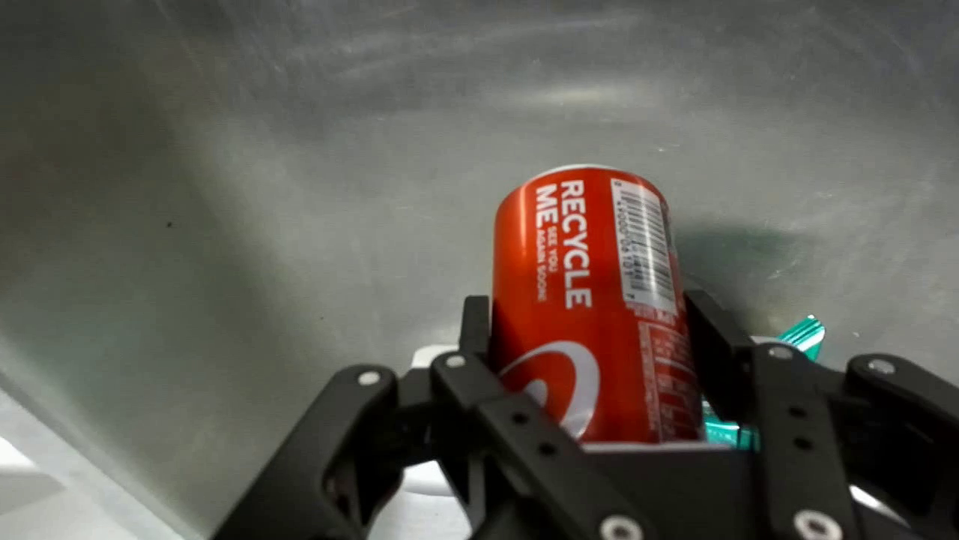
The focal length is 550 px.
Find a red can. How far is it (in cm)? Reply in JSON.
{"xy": [590, 332], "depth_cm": 13.2}
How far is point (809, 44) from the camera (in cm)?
18.5
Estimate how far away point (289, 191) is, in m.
0.237
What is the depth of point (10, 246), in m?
0.138
